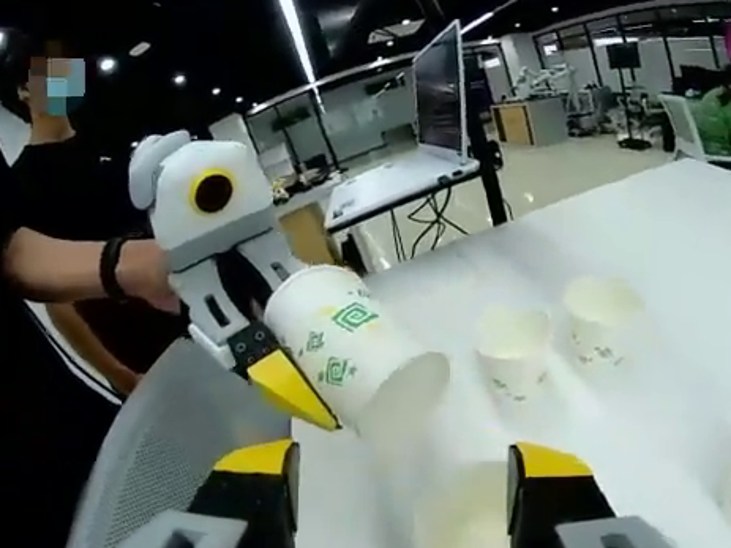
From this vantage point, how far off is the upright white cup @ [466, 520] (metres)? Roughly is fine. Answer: 0.20
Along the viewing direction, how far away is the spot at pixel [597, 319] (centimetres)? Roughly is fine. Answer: 23
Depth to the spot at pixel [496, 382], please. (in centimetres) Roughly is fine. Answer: 27
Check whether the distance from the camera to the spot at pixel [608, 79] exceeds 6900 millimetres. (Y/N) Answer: N
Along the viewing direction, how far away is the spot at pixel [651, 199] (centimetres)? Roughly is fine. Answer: 50
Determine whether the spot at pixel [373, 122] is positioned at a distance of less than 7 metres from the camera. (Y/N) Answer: Y
